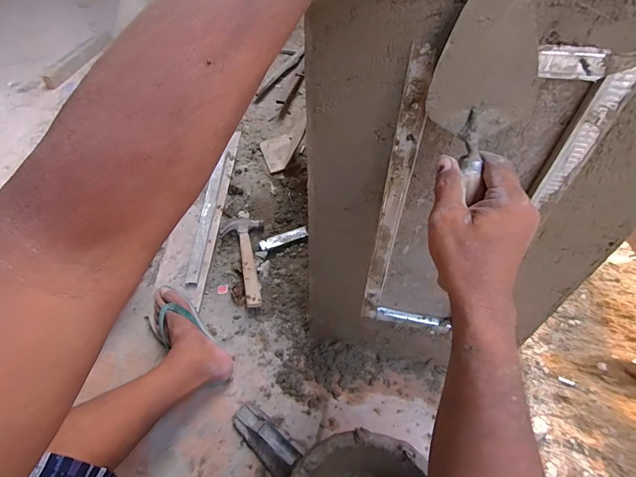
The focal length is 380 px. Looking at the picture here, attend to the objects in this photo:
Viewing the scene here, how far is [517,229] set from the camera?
316 mm

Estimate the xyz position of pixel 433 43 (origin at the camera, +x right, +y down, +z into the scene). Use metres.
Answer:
(0.109, -0.187, 0.374)

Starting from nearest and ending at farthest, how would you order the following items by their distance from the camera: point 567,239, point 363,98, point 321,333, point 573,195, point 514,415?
1. point 514,415
2. point 363,98
3. point 573,195
4. point 567,239
5. point 321,333

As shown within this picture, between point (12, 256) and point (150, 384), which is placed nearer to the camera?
point (12, 256)

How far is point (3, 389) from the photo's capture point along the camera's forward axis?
157 millimetres

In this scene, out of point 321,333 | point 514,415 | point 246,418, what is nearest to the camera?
point 514,415

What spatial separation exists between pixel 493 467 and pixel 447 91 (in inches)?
12.81

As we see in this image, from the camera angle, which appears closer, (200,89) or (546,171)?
(200,89)

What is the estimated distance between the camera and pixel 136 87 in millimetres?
175

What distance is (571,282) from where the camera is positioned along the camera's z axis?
598 millimetres

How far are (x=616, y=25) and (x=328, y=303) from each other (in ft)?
1.881

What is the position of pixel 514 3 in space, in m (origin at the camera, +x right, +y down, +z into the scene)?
(0.154, -0.187, 0.317)

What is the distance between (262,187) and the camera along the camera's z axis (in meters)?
1.095

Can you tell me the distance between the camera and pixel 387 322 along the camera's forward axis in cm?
78.0

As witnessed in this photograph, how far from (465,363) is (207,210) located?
0.844 meters

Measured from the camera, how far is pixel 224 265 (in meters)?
0.981

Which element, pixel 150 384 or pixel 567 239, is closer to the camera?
pixel 567 239

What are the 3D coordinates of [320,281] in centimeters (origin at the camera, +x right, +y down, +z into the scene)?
(0.1, 8.1, 70.6)

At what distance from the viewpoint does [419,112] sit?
16.94 inches

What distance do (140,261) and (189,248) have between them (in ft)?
2.624

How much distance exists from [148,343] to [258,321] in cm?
27.1

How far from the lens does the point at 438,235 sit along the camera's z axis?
328 mm

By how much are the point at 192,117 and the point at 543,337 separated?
1.059 m
